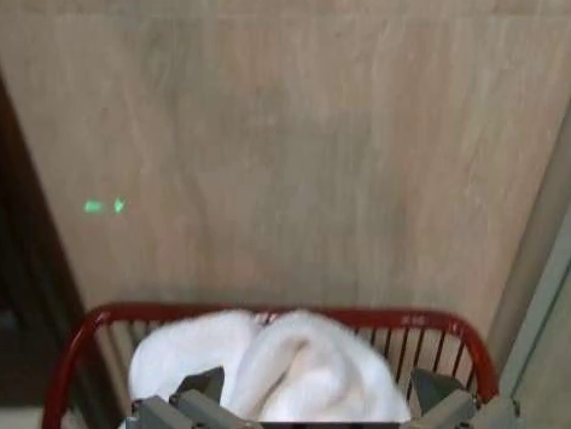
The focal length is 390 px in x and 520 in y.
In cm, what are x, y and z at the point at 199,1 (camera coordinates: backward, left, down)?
(-30.9, 6.5, -12.1)

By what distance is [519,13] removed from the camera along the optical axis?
0.300 metres

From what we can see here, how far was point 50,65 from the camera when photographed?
0.334m

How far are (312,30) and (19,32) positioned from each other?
230 mm

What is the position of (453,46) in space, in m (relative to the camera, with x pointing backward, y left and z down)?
(-0.314, -0.134, -0.100)

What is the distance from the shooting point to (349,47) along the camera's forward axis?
319 mm

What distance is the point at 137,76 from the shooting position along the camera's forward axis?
335mm

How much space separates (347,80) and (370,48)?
0.026 metres

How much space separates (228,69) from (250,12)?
0.126 feet

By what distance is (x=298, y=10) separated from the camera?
0.309m

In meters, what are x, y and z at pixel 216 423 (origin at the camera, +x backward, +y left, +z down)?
(-0.134, 0.024, 0.055)

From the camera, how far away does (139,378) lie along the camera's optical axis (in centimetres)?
37.4

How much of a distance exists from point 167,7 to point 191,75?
41 mm

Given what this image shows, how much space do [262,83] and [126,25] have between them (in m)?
0.110

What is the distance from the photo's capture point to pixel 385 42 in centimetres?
31.6

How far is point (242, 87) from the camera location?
1.104ft

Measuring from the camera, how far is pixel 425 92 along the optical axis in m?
0.331

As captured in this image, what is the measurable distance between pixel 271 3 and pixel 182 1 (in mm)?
67
